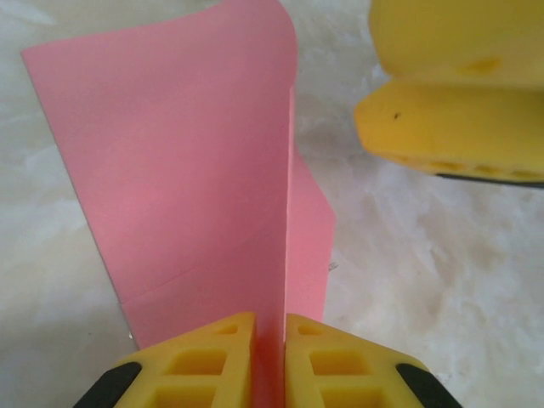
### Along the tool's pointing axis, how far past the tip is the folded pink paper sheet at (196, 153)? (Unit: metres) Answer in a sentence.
The forward offset of the folded pink paper sheet at (196, 153) from the gripper's fingertips along the tool axis is 0.058 m.

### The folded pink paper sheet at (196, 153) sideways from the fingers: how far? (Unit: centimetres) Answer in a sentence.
The off-center distance of the folded pink paper sheet at (196, 153) from the gripper centerline is 2.9 cm to the left.

